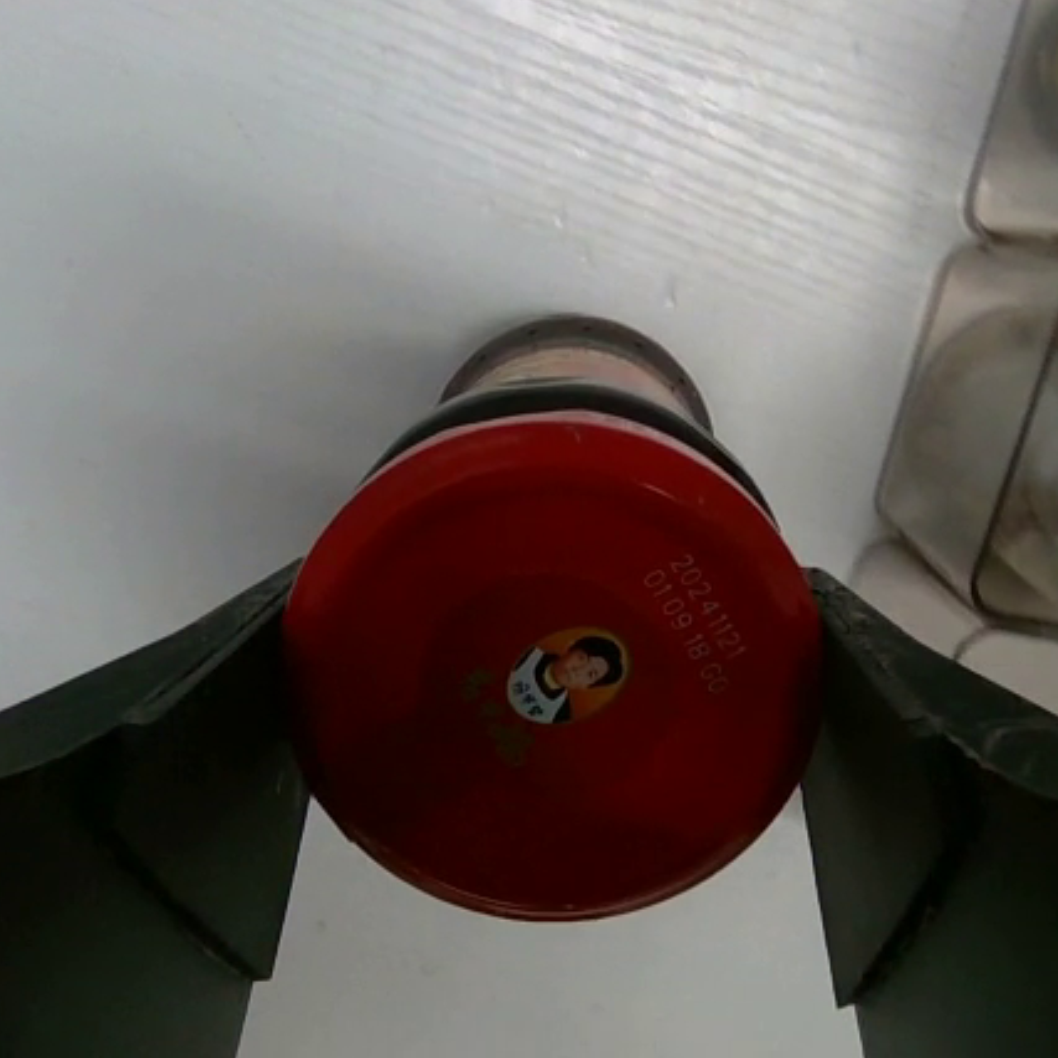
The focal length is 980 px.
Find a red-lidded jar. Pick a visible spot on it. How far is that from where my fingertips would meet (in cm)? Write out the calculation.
Where the fingertips would meet: pixel (560, 584), depth ~ 14.9 cm
Red-lidded jar: pixel (551, 625), depth ~ 11.4 cm
Forward = object depth - fingertip depth = 11.4 - 14.9 = -3.5 cm
Right of the fingertips ~ 0.0 cm
Down from the fingertips ~ 0.1 cm
Distance = sqrt(forward**2 + right**2 + down**2) = sqrt((-3.5)**2 + 0.0**2 + 0.1**2) = 3.5 cm
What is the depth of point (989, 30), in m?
0.231
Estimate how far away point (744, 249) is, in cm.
24.0
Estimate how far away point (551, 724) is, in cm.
11.7
